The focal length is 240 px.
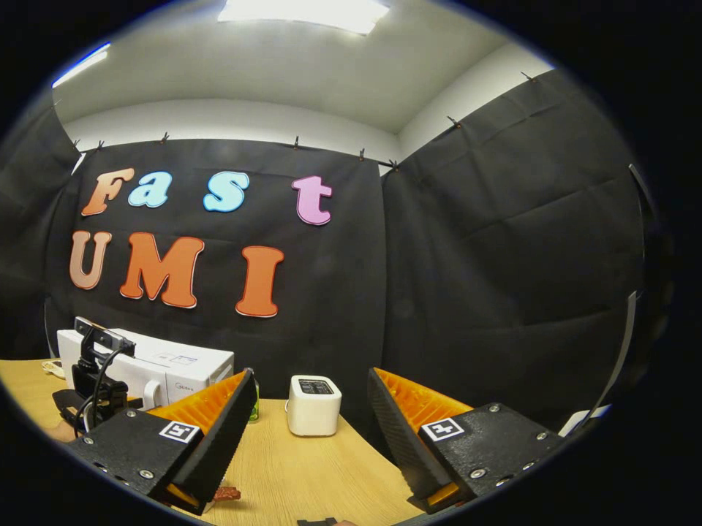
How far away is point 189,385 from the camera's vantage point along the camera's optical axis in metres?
0.281

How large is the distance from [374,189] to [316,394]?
107.0 cm

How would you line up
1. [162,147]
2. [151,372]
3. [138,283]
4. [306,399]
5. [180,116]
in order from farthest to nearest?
[180,116]
[162,147]
[138,283]
[306,399]
[151,372]

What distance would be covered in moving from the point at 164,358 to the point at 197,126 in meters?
2.063

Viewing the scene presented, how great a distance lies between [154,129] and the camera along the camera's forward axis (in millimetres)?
1138

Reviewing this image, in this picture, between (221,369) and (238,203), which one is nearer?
(221,369)

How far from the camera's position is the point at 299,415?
0.472 m

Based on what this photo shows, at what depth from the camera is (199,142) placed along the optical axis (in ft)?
2.903

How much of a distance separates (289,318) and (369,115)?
2.330m

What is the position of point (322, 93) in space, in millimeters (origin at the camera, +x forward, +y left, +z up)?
(1654, 165, 1854)

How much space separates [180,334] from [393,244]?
3.452ft

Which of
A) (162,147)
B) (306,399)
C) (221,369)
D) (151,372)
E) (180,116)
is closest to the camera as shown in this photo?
(151,372)

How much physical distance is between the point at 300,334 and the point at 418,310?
50.1 centimetres

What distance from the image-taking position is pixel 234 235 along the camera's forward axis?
84.0 cm

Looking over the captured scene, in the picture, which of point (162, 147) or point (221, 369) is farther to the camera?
point (162, 147)

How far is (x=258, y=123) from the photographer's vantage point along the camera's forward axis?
5.176 ft

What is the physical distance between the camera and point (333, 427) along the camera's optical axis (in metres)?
0.486

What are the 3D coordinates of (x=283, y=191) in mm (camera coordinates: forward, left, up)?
(968, 292, 369)

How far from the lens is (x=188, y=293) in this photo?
0.722 meters

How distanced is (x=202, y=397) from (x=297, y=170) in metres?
1.127

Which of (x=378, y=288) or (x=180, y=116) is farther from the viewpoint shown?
(x=180, y=116)

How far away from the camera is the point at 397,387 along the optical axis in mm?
122

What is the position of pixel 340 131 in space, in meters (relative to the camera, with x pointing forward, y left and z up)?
(1.913, 0.041, 1.437)
